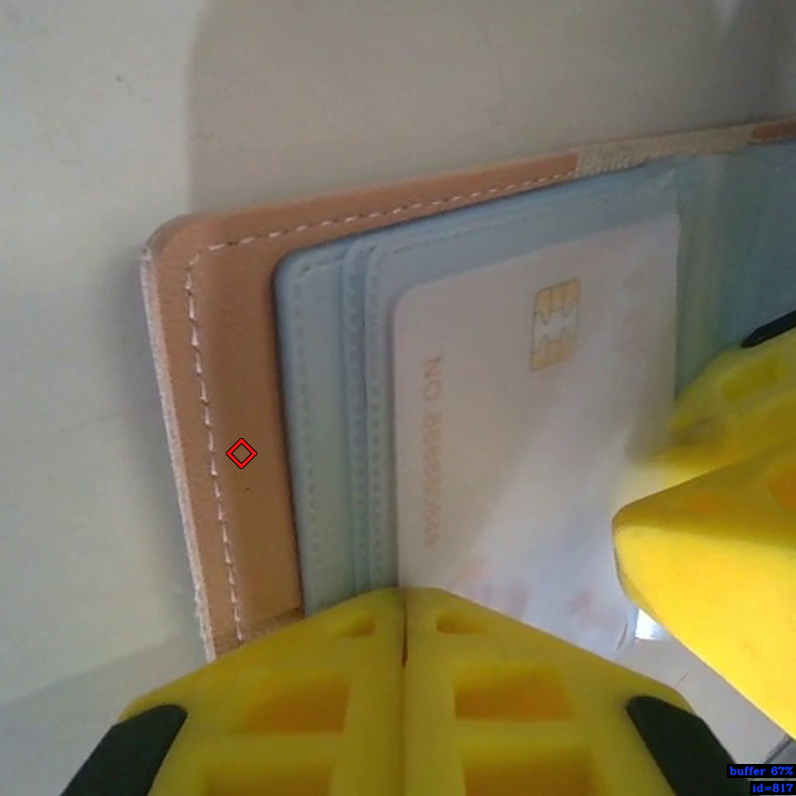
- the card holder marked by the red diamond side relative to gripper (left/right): left
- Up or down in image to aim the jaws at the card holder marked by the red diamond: up
